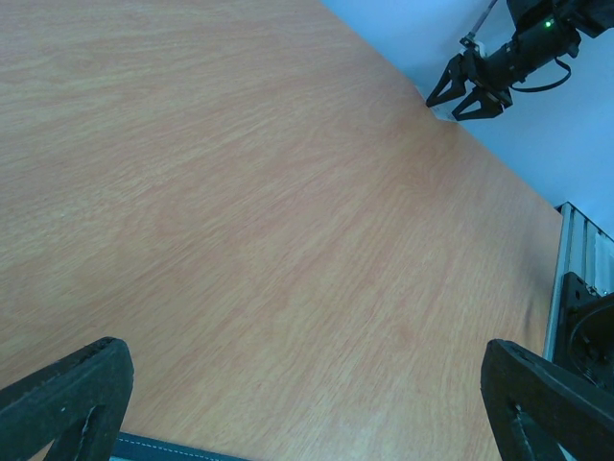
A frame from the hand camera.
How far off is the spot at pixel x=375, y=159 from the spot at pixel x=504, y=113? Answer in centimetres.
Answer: About 33.0 centimetres
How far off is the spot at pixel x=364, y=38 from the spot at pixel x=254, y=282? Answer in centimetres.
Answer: About 57.4 centimetres
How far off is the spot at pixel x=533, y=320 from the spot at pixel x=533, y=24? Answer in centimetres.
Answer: About 38.9 centimetres
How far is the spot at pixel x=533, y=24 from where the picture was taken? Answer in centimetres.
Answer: About 50.1 centimetres
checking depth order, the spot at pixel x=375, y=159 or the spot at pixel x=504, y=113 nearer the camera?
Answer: The spot at pixel x=375, y=159
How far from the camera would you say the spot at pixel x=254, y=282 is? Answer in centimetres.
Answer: About 29.2 centimetres
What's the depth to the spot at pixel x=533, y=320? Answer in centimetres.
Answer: About 42.7 centimetres
